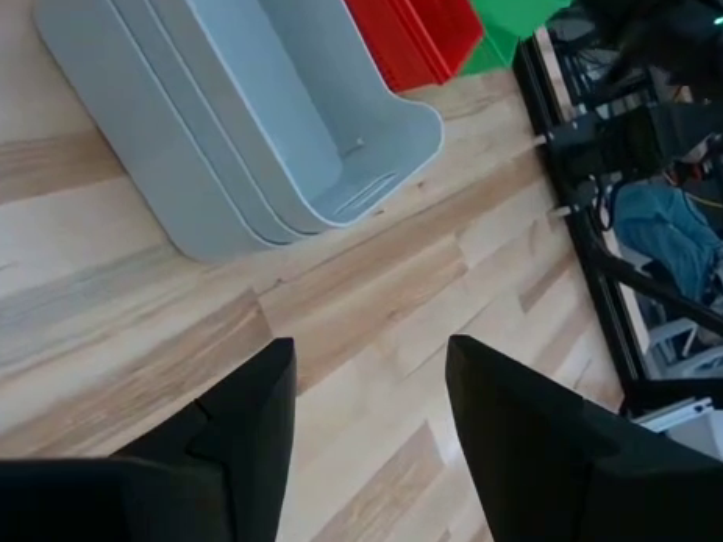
- Estimate the distance from the camera to pixel x=316, y=14. Roughly is fine.
- Approx. 32 cm
- Estimate the distance from the camera to pixel x=367, y=403. Roughly is fine.
- Approx. 40 cm
- Estimate the distance from the camera to pixel x=503, y=339. Roughly is fine.
- Approx. 57 cm
